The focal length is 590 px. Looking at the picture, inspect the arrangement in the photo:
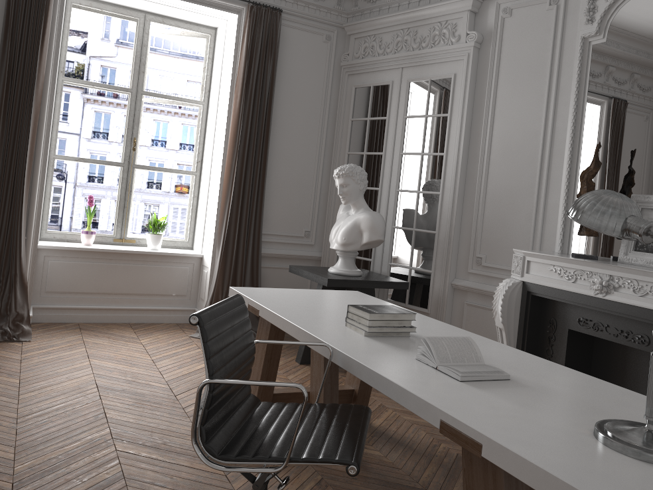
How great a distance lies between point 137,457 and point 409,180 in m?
3.22

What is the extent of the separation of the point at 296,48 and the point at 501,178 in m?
2.46

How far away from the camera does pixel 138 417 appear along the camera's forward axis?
11.1 feet

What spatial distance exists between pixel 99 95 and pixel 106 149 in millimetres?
764

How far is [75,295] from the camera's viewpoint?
539 centimetres

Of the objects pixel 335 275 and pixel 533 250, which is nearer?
pixel 533 250

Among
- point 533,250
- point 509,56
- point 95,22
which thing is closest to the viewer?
point 533,250

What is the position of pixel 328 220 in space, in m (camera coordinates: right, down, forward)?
(0.02, -0.25, 5.92)

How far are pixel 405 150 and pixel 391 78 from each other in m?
0.73

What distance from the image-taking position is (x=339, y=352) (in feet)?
7.62

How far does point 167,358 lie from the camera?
15.1ft

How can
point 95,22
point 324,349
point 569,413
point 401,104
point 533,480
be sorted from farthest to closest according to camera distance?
point 95,22 > point 401,104 > point 324,349 > point 569,413 > point 533,480

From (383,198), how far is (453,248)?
2.96 ft

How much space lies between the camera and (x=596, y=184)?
153 inches

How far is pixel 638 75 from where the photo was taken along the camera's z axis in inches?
144

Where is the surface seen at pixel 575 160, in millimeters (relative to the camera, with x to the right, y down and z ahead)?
(1735, -589, 4046)

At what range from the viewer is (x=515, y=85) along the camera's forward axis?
4496mm

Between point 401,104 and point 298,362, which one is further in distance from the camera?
point 401,104

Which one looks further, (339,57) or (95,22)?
(95,22)

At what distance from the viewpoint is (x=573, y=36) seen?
164 inches

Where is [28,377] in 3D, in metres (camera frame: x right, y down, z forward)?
(-1.92, 0.85, 3.85)

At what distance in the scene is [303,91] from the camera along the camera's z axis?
578cm

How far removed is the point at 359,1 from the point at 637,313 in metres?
4.04
